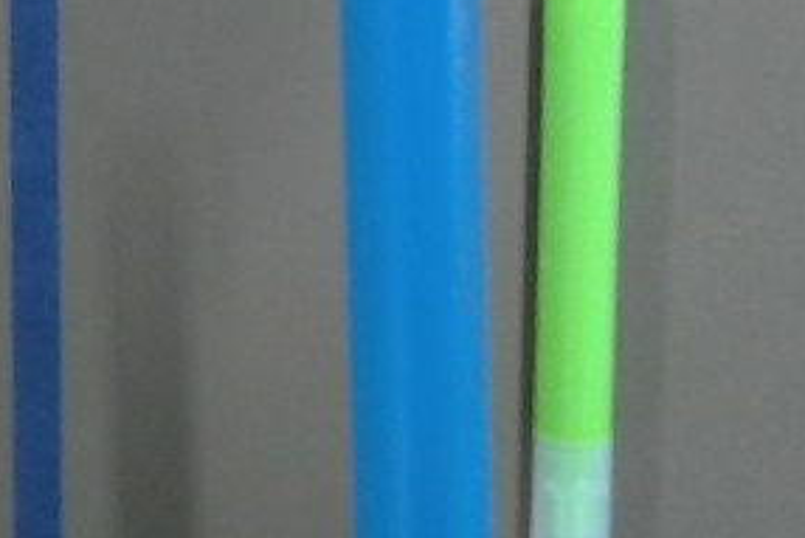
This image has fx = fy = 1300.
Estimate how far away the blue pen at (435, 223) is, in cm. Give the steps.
Physical size ≈ 1.3 cm
Endpoints: (351, 226), (483, 222)
Apparent size = √((483 - 351)² + (226 - 222)²) = 132 px
Depth = focal length × physical size / apparent size = 1300 × 1.3 / 132 = 12.8 cm
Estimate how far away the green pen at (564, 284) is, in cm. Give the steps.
Physical size ≈ 1.5 cm
Endpoints: (535, 284), (614, 286)
Apparent size = √((614 - 535)² + (286 - 284)²) = 79 px
Depth = focal length × physical size / apparent size = 1300 × 1.5 / 79 = 24.7 cm
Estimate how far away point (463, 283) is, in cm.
12.8
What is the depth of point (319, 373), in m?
0.27
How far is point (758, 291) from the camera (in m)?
0.26
